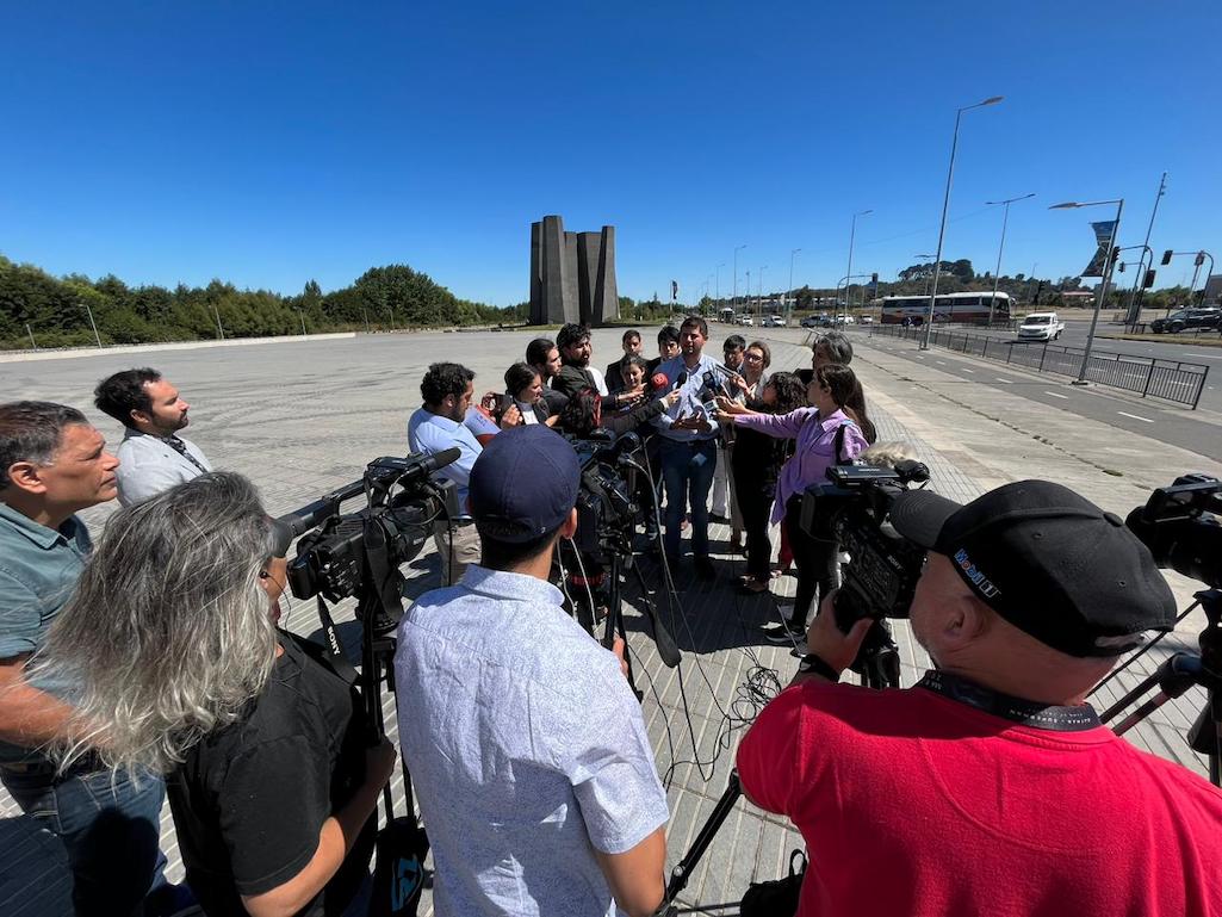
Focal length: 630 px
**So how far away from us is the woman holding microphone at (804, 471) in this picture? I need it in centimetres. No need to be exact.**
About 367 cm.

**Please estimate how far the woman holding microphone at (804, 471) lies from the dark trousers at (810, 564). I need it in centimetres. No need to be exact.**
About 59 cm.

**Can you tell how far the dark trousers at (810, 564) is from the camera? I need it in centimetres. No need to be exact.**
About 382 cm.

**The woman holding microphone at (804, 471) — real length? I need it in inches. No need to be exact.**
About 63 in.

